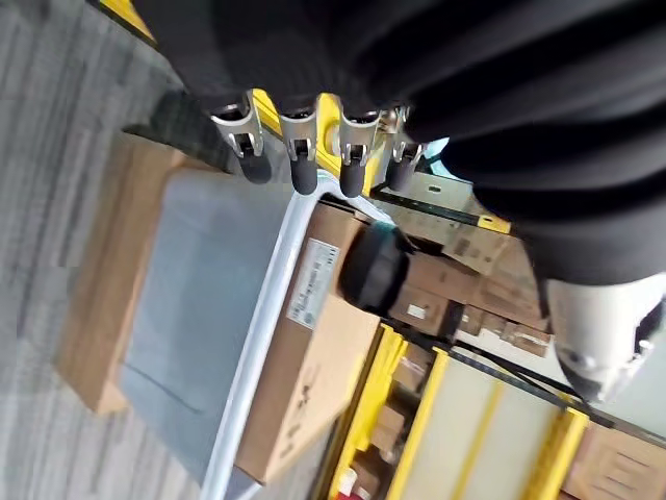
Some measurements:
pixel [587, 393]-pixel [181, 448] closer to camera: Pixel [587, 393]
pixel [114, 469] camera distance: 0.834 meters
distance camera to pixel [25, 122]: 0.499 meters
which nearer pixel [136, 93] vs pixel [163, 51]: Pixel [163, 51]
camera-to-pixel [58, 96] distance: 0.521 meters
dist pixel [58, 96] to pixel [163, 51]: 0.658 meters
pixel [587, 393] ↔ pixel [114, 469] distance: 1.062 meters
